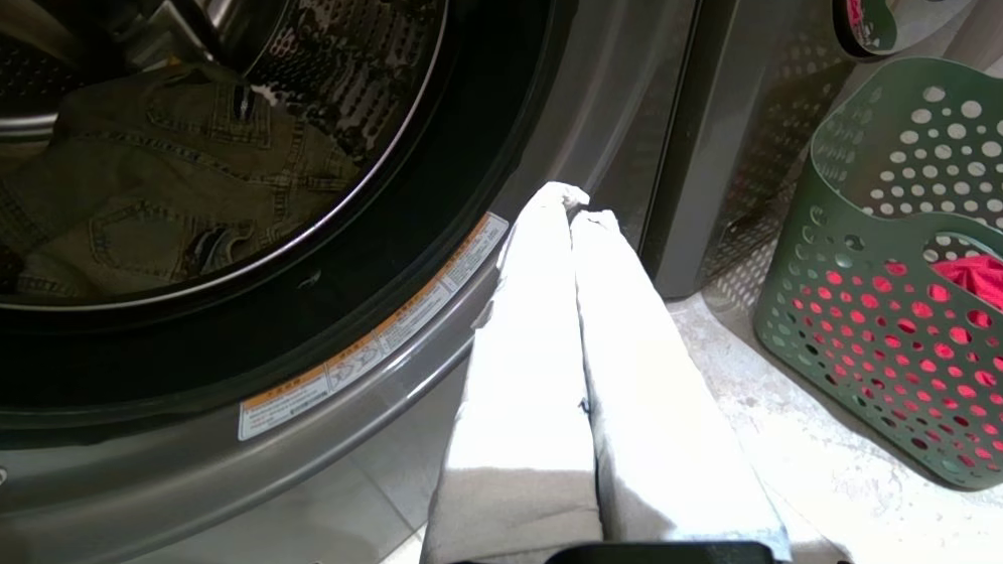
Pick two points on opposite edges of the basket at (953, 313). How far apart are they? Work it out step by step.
Actual size ≈ 45.6 cm
Endpoints: (953, 63), (953, 485)
Size in pixels = 485 - 63 = 422 px
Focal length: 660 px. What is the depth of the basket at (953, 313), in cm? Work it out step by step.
Depth = focal length * actual size / size in pixels = 660 * 45.6 / 422 = 71.3 cm
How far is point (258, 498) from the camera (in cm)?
42.6
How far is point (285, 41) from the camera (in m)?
0.742
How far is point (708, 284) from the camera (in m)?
0.891
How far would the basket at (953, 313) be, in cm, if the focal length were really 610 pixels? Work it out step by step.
Depth = focal length * actual size / size in pixels = 610 * 45.6 / 422 = 65.9 cm
